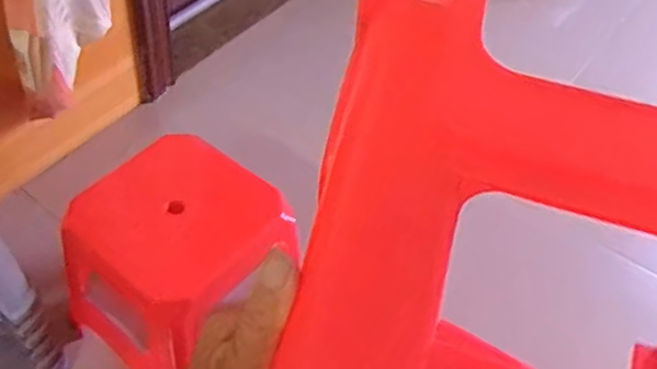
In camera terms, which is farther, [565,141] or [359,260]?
[565,141]

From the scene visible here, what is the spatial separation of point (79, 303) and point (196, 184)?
26.5 centimetres

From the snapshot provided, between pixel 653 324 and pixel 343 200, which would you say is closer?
pixel 343 200

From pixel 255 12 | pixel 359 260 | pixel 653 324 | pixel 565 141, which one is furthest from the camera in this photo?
pixel 255 12

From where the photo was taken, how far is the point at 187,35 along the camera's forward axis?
1.568 m

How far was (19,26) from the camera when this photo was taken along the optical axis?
924mm

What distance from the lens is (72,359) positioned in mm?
963

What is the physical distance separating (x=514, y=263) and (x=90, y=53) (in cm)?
90.5

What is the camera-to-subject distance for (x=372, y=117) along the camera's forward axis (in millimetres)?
321

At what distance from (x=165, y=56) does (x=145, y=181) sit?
0.481 m

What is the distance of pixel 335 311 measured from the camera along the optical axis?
0.867 feet

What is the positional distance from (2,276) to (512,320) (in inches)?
21.93

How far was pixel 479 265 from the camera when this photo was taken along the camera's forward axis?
0.578 metres

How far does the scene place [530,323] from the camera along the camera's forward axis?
56.1 centimetres

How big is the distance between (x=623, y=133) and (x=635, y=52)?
1.931 m

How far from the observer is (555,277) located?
0.603 m

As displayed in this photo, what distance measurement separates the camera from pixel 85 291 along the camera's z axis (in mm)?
981

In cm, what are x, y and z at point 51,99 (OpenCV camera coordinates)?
(-44.0, -13.5, 97.6)

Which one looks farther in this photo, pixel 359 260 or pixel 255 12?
pixel 255 12

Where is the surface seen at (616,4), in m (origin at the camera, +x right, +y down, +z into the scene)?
(0.774, -0.497, 1.937)

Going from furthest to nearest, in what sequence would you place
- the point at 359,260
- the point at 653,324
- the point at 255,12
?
the point at 255,12, the point at 653,324, the point at 359,260

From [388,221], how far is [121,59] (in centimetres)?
110.5

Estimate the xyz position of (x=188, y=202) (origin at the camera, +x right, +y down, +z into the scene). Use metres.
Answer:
(-0.234, 0.029, 1.052)
